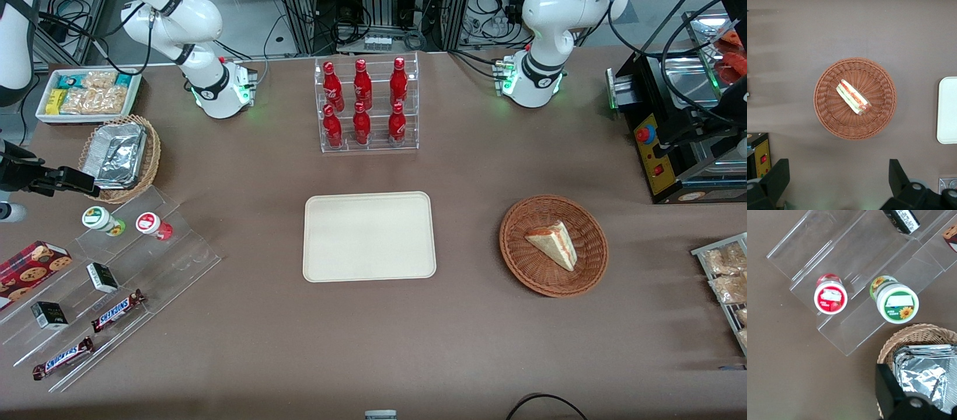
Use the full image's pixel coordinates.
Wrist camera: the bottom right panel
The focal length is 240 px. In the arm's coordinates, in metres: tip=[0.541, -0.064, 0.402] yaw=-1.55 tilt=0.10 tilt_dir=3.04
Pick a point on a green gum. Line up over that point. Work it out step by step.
Green gum: pixel (896, 300)
Where the gripper would land: (819, 266)
Error right in the image ~ 0.109 m
Error up in the image ~ -0.014 m
Image right, in the arm's axes = (cos(yaw), sin(yaw)) = (cos(-1.55), sin(-1.55)) = (0.021, -1.000)
Image up, in the arm's axes = (-sin(yaw), cos(yaw)) = (1.000, 0.021)
Move = error right * image right + error up * image up = 0.109 * (0.021, -1.000) + (-0.014) * (1.000, 0.021) = (-0.012, -0.109) m
Goal = tip + move = (0.541, -0.064) + (-0.012, -0.109) = (0.529, -0.173) m
Distance to move = sqrt((-0.012)**2 + (-0.109)**2) = 0.110 m
Lined up already (within 0.02 m)? 0.110 >= 0.02, so no
